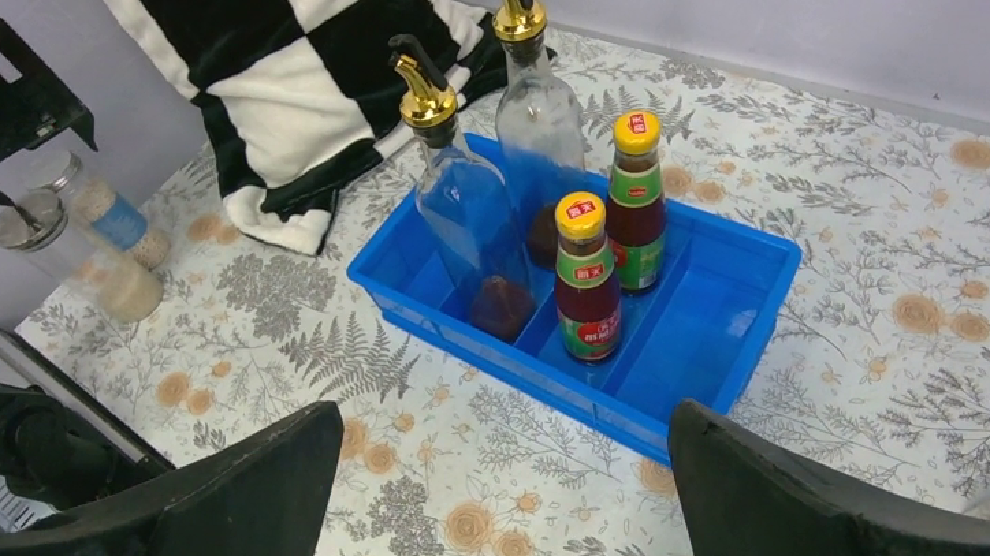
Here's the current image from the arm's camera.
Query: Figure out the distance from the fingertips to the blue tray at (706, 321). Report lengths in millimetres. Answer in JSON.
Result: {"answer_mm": 436}
